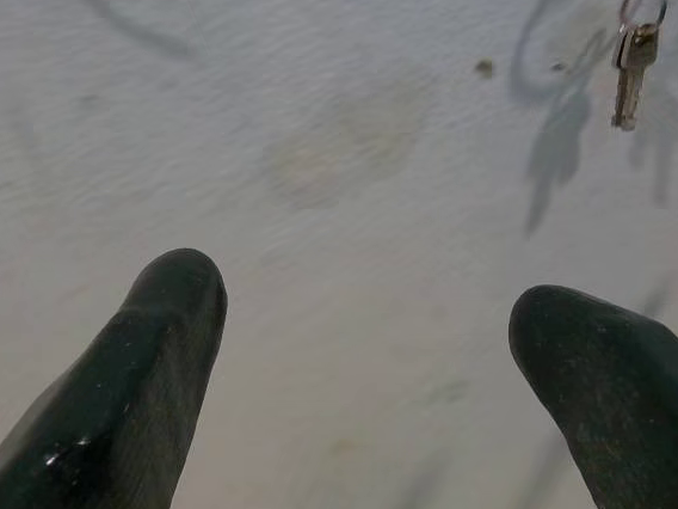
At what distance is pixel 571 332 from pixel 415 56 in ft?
0.467

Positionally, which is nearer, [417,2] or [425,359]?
[417,2]

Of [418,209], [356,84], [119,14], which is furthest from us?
[418,209]

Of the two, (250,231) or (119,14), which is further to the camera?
(250,231)

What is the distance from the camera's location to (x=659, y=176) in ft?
0.764

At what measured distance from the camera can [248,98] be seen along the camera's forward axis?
0.619 feet

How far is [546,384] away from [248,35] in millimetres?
155

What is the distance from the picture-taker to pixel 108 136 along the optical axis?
18.6 cm

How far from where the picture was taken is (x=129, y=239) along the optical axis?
0.206 meters

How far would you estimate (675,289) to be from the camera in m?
0.268

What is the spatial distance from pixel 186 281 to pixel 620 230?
9.15 inches

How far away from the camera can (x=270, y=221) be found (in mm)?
214

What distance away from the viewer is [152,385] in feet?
0.209

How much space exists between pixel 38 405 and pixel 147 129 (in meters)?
0.148

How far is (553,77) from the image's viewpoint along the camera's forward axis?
20.3 centimetres

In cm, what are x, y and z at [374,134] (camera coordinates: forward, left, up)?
(20.4, -1.5, 5.0)

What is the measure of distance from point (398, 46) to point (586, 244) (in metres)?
0.140

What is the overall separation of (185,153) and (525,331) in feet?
0.486

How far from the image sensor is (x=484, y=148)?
0.214 metres

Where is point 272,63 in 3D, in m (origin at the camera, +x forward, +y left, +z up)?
(0.184, 0.025, 0.072)

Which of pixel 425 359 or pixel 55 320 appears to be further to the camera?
pixel 425 359

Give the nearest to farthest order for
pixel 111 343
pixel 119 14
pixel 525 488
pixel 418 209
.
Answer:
1. pixel 111 343
2. pixel 119 14
3. pixel 418 209
4. pixel 525 488

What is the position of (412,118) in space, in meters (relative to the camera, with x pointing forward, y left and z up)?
(0.204, -0.031, 0.057)
